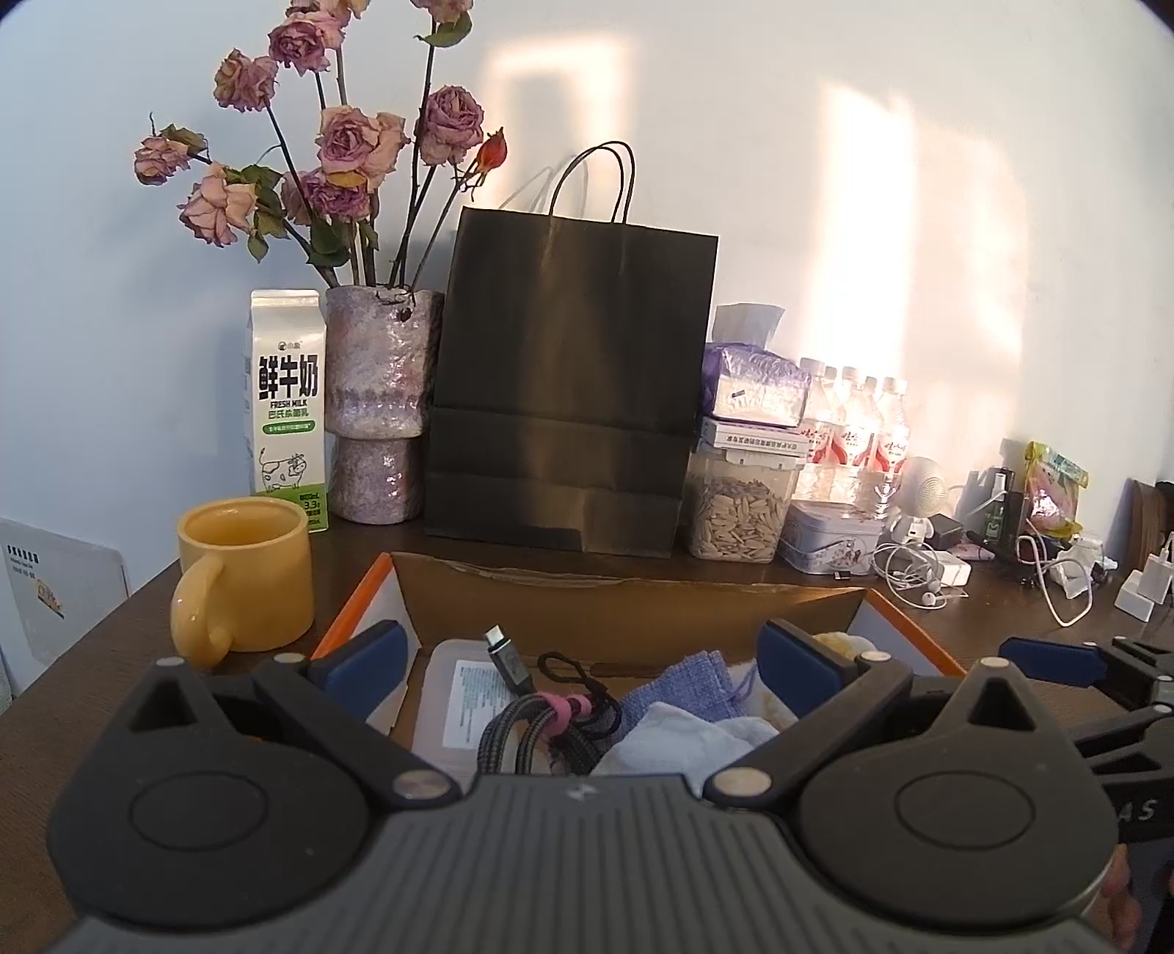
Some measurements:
Q: Any idea how wide the black paper bag located at [572, 339] is? Roughly is fine. Reply in plain English.
A: I'd put it at 255 mm.
Q: So which is further, the yellow mug located at [246, 588] or the white cloth located at [670, 740]? Reply in plain English.
A: That's the yellow mug.
Q: Give me the range from the camera to the black paper bag located at [572, 339]. Roughly is fine. Reply in plain English.
A: The camera is 514 mm from the black paper bag located at [572, 339].
